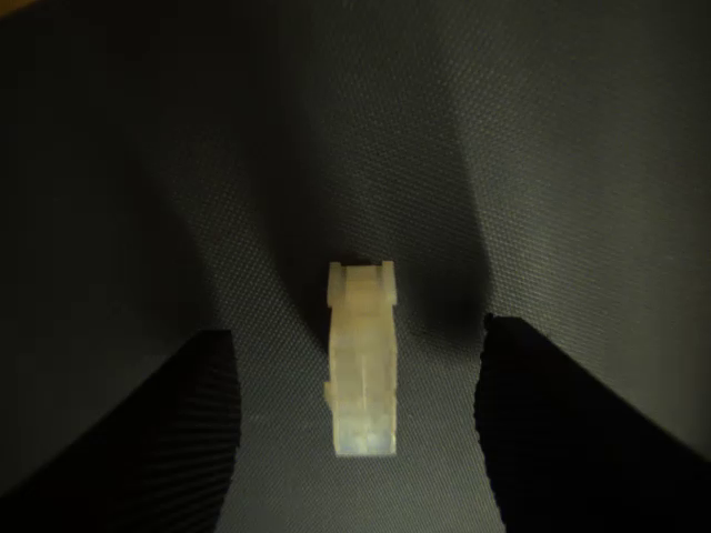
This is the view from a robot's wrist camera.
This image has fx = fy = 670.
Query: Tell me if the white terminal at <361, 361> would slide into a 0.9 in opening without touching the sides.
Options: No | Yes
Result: Yes
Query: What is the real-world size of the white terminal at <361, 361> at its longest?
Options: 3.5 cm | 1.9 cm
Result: 3.5 cm
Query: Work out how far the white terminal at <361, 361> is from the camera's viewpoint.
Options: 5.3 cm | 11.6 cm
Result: 11.6 cm
